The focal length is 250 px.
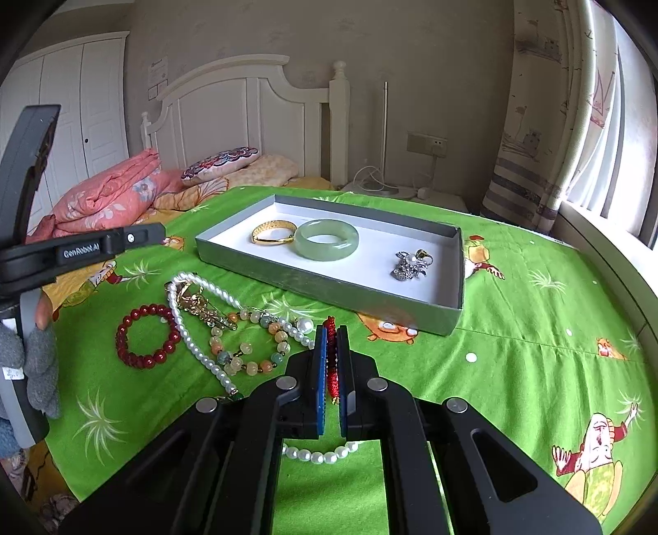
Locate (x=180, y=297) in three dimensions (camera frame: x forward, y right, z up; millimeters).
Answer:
(215, -146, -24)

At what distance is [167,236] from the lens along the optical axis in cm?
34.5

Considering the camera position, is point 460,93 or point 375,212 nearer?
point 375,212

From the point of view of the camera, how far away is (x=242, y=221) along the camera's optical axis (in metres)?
0.341

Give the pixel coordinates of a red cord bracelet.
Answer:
(331,358)

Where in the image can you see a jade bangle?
(327, 240)

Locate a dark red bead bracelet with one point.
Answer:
(146, 336)

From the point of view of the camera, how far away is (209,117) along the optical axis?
111.8 cm

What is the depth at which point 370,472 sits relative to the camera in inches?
4.36

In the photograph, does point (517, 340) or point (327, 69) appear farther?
point (327, 69)

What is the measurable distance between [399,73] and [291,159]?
655 mm

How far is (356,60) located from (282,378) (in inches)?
47.12

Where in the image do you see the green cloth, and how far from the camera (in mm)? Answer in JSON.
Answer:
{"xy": [535, 329], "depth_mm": 188}

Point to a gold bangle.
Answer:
(274, 233)

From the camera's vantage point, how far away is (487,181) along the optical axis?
0.908 m

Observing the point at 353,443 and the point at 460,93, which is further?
the point at 460,93

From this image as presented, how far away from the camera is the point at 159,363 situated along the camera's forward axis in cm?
16.5

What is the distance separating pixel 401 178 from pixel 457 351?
101.2 cm

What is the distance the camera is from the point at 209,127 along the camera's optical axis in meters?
1.157

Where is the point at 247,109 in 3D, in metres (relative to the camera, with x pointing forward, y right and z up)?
(1.041, -0.423, 0.822)

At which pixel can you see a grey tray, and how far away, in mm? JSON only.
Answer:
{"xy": [313, 275], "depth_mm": 216}

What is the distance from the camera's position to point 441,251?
30.3 cm

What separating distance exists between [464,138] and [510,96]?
1.077 ft
